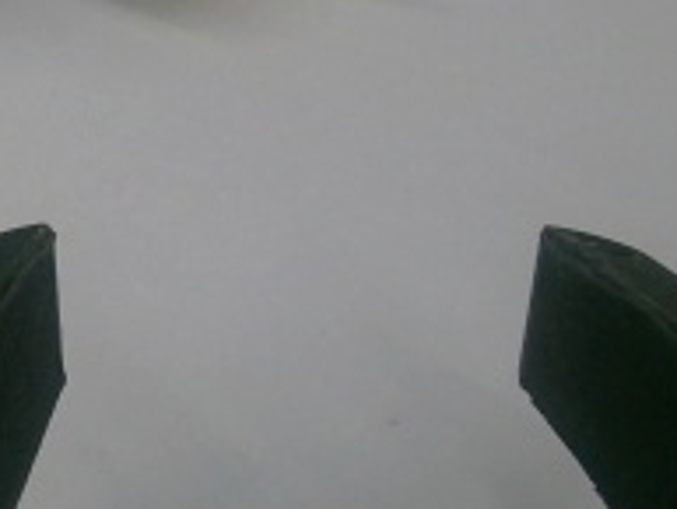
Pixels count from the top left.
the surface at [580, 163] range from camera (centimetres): 23.3
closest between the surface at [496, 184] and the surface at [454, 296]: surface at [454, 296]
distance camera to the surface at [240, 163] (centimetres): 23.4
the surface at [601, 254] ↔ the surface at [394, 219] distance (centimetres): 11.7
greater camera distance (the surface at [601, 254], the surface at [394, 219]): surface at [394, 219]
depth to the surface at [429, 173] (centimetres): 22.9
